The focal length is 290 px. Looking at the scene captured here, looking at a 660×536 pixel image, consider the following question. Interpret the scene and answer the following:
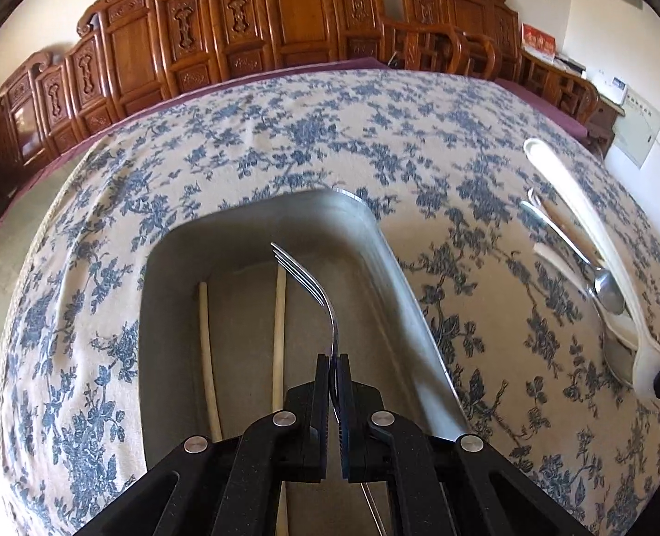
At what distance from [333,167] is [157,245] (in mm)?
180

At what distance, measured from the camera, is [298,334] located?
16.1 centimetres

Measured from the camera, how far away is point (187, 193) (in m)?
0.252

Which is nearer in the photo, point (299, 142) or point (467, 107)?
point (299, 142)

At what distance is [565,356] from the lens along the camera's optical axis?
5.57 inches

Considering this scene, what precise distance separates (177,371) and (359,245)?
0.127m

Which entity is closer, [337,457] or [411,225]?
[337,457]

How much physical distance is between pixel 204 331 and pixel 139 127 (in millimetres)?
493

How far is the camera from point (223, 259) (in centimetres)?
17.3

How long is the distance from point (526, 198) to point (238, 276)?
0.283 metres

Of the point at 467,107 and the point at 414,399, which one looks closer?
the point at 414,399

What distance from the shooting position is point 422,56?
0.721 metres

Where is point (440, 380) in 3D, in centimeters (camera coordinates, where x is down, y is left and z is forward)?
(4.3, -4.3, 9.8)

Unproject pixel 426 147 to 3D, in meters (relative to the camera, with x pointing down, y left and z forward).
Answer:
(-0.137, -0.107, 0.288)

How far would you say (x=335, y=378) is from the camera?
10.3cm

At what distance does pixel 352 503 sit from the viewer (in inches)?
4.08

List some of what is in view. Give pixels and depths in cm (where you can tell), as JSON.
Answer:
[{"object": "grey metal tray", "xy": [382, 255], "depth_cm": 13.7}, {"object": "metal spoon", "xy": [604, 287]}, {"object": "metal fork", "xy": [308, 283]}]

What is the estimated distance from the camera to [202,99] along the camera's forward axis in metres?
0.449
